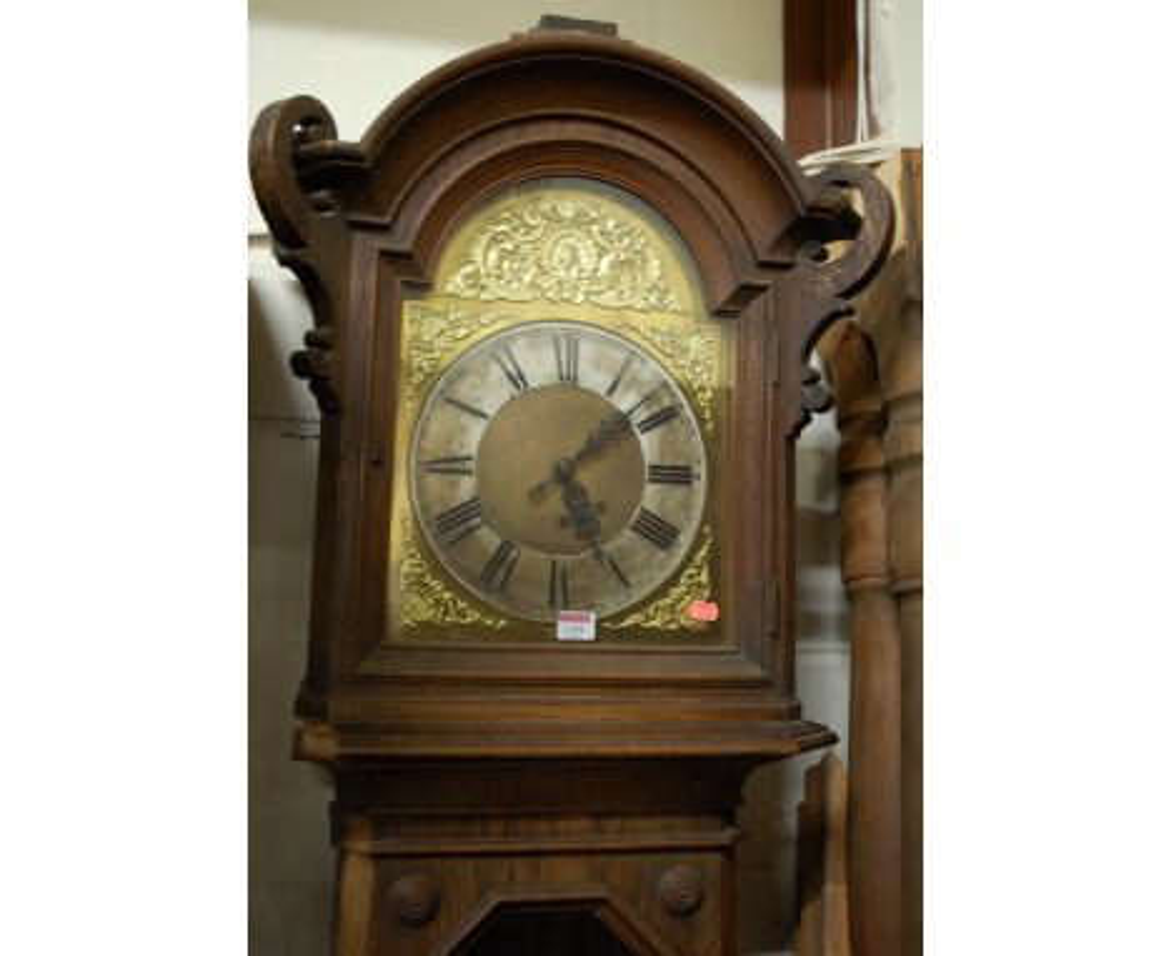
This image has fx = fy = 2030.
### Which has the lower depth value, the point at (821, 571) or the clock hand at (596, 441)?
Looks like the clock hand at (596, 441).

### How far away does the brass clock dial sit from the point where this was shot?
1.92 meters or so.

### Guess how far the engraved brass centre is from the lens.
The camera is 1.91 meters from the engraved brass centre.

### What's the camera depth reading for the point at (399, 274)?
Maybe 1.90 meters.

